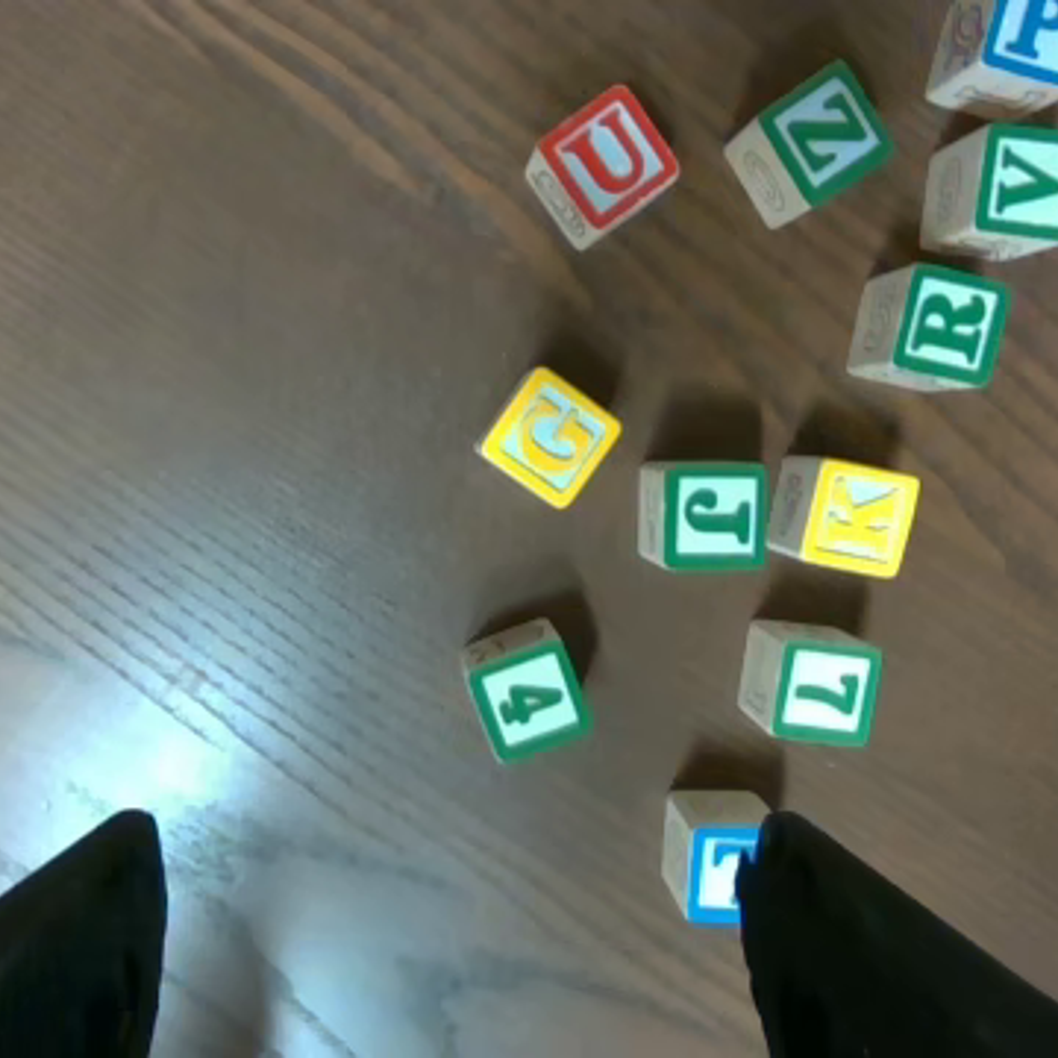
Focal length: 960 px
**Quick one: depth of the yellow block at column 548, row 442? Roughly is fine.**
11 inches

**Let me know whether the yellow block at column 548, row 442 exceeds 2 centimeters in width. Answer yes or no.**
yes

